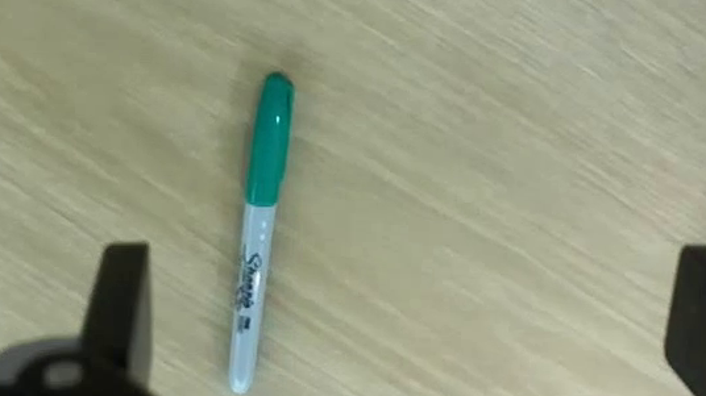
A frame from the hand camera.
[request] How much is the distance from the pen at (x=260, y=234) to point (x=299, y=341)?
[reply] 55 millimeters.
[request] How much is the distance from point (x=501, y=295) to point (x=455, y=75)?
[reply] 94 millimeters.
[request] How much is the distance from point (x=79, y=240) to point (x=40, y=250)?
[reply] 17 millimeters.
[request] How much is the distance from point (x=268, y=282) to point (x=552, y=117)?
[reply] 129 millimeters.
